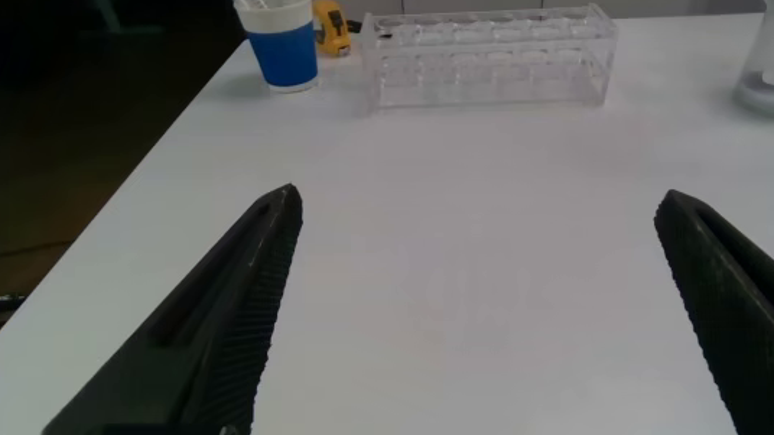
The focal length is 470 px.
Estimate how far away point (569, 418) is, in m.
0.228
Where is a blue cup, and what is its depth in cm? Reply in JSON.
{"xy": [277, 26], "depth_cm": 46.2}
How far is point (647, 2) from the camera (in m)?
1.113
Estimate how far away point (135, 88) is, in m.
2.265
